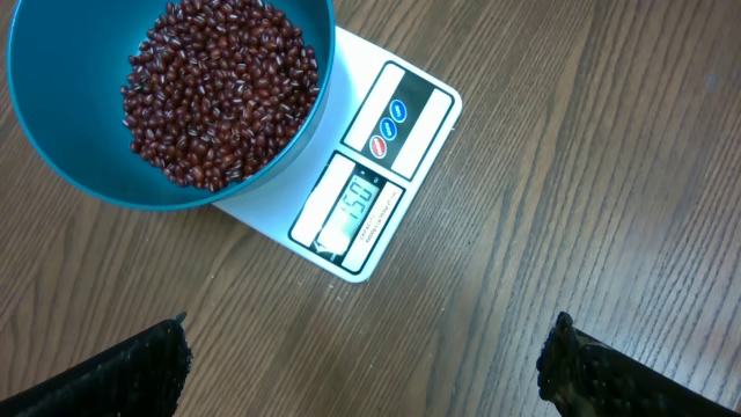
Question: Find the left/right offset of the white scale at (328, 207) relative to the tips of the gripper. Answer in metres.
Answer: left: 0.029 metres

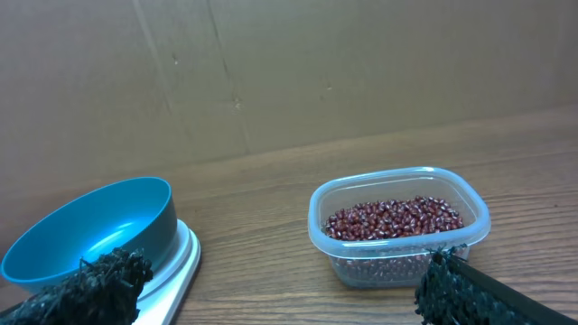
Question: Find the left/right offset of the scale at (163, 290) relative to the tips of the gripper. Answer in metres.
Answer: left: 0.132 metres

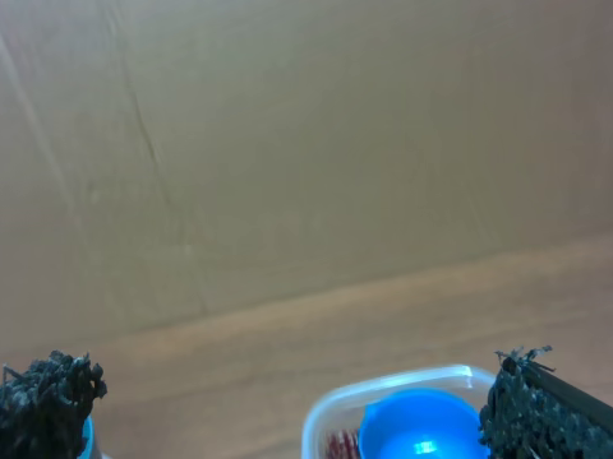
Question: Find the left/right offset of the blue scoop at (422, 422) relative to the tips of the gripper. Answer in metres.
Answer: right: 0.096 metres

